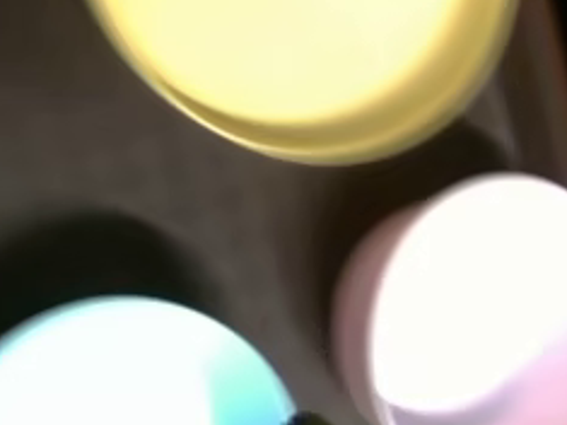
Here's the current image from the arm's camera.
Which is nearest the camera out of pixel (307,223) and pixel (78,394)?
pixel (78,394)
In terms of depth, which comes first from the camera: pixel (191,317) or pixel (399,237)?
pixel (191,317)
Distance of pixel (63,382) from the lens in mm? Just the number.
268
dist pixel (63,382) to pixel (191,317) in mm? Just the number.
60
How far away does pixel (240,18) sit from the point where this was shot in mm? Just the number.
301
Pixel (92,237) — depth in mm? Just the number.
277
